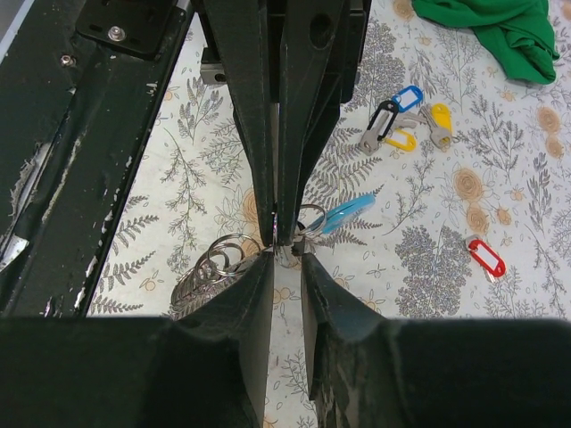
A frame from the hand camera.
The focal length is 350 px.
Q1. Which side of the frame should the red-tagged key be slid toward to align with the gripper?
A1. left

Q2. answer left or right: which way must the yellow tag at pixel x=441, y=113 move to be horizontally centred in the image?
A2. left

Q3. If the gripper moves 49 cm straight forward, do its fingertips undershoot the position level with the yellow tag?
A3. no

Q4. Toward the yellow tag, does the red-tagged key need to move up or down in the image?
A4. up

